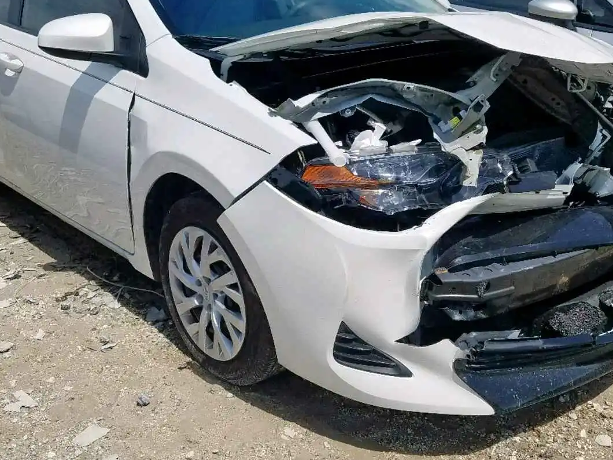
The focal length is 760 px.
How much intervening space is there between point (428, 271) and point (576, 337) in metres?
0.58

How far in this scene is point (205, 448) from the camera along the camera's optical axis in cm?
268

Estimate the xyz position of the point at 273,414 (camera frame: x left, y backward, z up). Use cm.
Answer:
(12, -286, -69)

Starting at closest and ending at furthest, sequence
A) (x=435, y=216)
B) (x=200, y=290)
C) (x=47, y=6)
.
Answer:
(x=435, y=216)
(x=200, y=290)
(x=47, y=6)

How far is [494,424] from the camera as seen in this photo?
9.24 ft

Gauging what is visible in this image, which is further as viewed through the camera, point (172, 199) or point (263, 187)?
point (172, 199)

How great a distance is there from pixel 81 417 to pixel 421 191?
1519mm

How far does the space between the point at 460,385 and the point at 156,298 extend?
1.78 m

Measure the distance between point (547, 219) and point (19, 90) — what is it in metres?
2.60

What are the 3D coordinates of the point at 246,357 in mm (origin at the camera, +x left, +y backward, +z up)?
(220, -2801, -469)

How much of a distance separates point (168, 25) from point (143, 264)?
3.34 ft

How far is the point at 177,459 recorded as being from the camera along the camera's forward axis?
2.63 metres

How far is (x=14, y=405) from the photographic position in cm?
294

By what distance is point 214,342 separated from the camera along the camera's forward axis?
2.95 meters

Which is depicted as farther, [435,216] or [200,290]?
[200,290]

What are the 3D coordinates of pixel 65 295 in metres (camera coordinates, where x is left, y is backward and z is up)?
(1.20, -3.79, -0.33)

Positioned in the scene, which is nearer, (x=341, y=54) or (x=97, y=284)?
(x=341, y=54)

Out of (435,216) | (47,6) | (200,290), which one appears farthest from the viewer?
(47,6)

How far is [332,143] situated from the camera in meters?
2.50

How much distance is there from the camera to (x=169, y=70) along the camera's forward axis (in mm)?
2926

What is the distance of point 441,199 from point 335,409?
3.05 feet

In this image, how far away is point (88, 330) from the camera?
3463mm

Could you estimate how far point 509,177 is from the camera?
2700 millimetres
